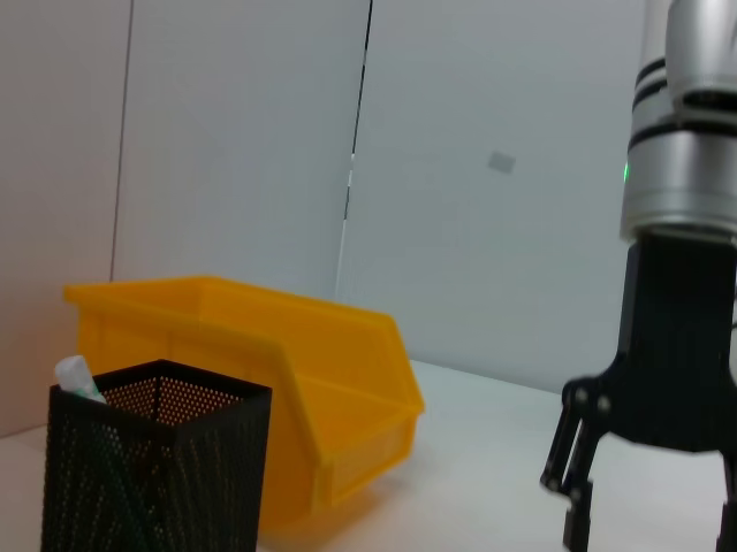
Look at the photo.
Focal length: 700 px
Is the surface at (108, 198) or the yellow trash can at (288, 380) the nearer one? Answer: the yellow trash can at (288, 380)
Determine whether the surface at (514, 451) or the surface at (232, 227) is closer to the camera. Answer: the surface at (514, 451)
What's the range from the camera to the surface at (342, 92)? Answer: 0.87 m
Find the difference in distance from the camera, the surface at (593, 59) versus the surface at (447, 467). Answer: 0.25 m
Tell me how far into the scene the surface at (103, 304) sits, measured from the camera. Answer: 0.46 m
From the yellow trash can at (288, 380), how far is the surface at (514, 451)? Answer: 0.30 m
